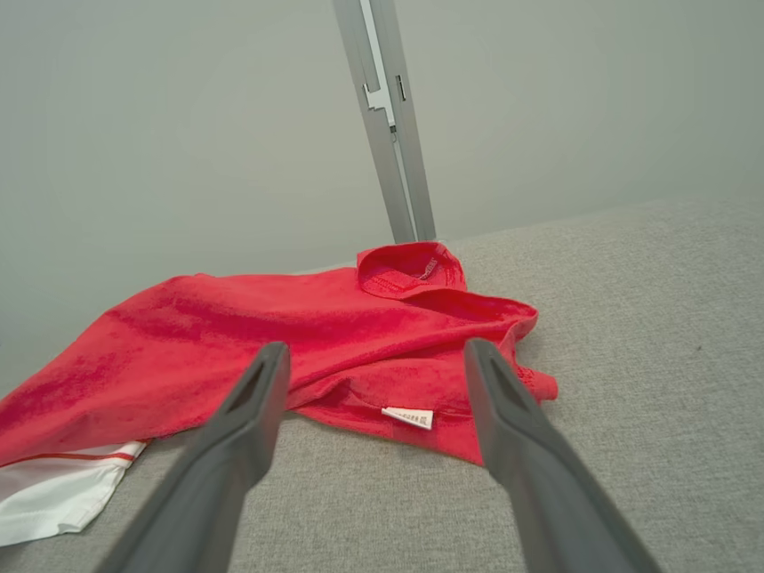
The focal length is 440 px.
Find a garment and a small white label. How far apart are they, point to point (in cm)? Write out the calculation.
Garment: pixel (379, 318), depth ≈ 31.0 cm
Small white label: pixel (418, 416), depth ≈ 23.7 cm
Offset across the image ≈ 5.6 cm
Depth offset = 31.0 − 23.7 = 7.3 cm
Straight-line distance = √(offset across the image² + depth offset²) = √(5.6² + 7.3²) = 9.2 cm
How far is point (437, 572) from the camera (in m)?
0.190
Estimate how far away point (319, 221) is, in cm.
77.0
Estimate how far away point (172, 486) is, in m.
0.069
